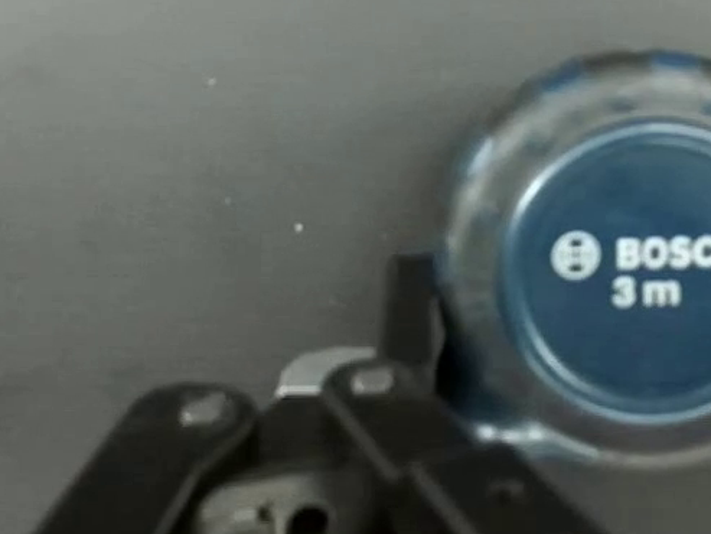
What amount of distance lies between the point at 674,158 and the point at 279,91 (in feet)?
0.250

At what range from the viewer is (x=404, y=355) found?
0.134 m

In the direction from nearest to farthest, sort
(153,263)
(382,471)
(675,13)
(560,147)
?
(382,471)
(560,147)
(675,13)
(153,263)

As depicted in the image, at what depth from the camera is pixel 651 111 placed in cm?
14.0

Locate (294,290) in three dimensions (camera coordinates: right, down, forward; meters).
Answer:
(-0.011, 0.004, 0.196)

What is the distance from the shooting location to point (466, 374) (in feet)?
0.502

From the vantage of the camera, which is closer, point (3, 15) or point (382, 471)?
point (382, 471)

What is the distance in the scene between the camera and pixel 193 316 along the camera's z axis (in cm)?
19.9

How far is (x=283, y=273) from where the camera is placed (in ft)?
0.642

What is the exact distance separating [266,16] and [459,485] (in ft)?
0.370

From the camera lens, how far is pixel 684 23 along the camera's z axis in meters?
0.178

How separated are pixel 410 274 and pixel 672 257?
0.037 meters

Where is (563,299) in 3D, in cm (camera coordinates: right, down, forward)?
(2.9, 0.5, 14.7)

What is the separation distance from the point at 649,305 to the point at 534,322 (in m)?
0.016

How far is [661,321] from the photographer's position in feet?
0.478

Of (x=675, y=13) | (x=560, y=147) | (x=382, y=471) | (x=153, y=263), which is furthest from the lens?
(x=153, y=263)

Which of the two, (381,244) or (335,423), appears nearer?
(335,423)

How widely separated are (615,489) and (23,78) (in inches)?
5.16

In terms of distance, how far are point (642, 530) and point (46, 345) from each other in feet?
0.381

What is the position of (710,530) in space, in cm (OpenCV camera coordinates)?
(6.7, 4.9, 19.6)

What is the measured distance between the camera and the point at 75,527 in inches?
3.92

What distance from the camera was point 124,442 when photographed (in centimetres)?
11.3

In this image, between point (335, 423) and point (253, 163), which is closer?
point (335, 423)
